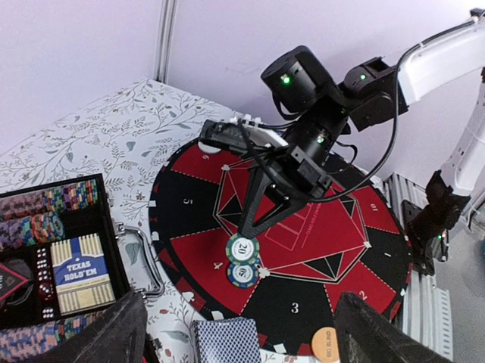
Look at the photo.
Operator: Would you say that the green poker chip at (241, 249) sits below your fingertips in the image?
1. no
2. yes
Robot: 1
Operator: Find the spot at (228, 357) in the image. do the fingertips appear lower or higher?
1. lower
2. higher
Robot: 2
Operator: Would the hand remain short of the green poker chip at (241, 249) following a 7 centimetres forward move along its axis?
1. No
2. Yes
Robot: 2
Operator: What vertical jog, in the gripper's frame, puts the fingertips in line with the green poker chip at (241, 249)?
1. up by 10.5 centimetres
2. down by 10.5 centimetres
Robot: 2
